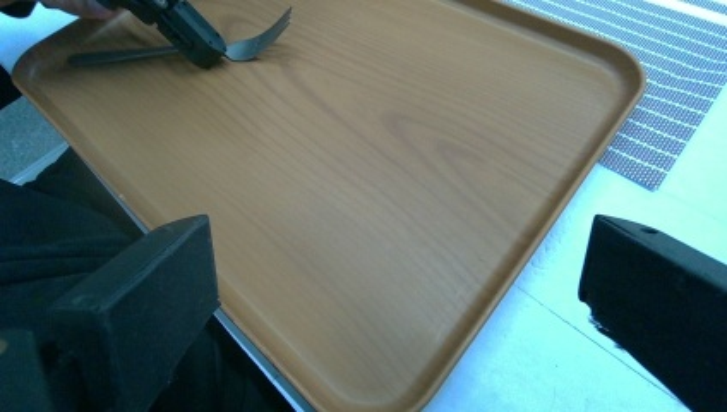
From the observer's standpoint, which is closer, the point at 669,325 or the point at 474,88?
the point at 669,325

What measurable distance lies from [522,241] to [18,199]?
1.071ft

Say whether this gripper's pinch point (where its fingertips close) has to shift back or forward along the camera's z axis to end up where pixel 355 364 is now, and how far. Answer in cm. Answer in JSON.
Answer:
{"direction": "forward", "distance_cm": 5.2}

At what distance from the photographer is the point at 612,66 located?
23.0 centimetres

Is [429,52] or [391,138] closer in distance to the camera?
[391,138]

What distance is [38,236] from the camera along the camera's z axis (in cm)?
22.7

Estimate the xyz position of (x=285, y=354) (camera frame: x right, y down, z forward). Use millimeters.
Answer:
(-35, 67, 168)

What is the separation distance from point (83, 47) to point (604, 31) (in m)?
0.398

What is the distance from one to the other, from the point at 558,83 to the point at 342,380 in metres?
0.213

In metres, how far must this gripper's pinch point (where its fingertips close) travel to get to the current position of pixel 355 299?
0.077

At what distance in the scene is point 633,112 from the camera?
0.220 meters

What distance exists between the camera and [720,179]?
7.67 inches

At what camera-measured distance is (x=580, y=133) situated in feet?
0.695

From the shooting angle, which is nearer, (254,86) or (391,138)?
(391,138)

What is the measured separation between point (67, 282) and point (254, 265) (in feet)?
0.328

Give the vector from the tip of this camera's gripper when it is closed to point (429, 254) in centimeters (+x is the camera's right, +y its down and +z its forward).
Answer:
(2.5, 1.6, 7.4)

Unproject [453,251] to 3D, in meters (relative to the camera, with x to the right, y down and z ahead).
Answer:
(0.046, 0.022, 0.186)

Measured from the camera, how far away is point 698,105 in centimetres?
21.8

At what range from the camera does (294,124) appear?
0.237 meters

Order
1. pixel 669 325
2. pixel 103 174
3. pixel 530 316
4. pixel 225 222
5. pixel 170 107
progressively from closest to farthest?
1. pixel 669 325
2. pixel 530 316
3. pixel 225 222
4. pixel 103 174
5. pixel 170 107

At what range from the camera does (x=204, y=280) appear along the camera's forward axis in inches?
3.30

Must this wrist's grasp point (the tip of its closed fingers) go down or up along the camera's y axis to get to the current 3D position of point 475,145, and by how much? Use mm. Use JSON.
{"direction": "up", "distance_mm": 44}

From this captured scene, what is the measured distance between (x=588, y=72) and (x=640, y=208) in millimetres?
95

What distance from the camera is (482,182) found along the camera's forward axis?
20.3 centimetres

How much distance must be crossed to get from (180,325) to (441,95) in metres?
0.206

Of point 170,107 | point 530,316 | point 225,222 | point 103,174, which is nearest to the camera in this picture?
point 530,316

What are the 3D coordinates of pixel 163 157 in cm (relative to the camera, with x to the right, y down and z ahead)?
(-12.7, -3.2, 23.7)
